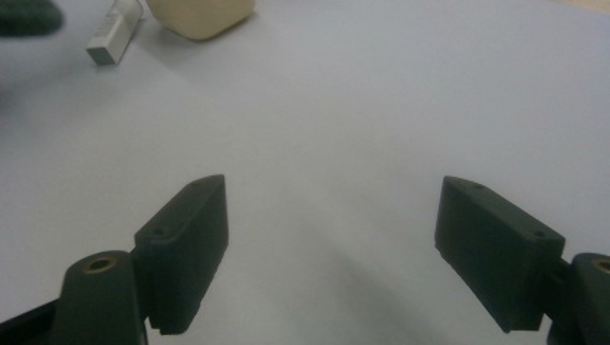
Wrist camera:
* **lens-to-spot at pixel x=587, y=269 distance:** 6 cm
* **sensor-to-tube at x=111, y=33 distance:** 27 cm
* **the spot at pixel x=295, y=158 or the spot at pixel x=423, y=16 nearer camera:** The spot at pixel x=295, y=158
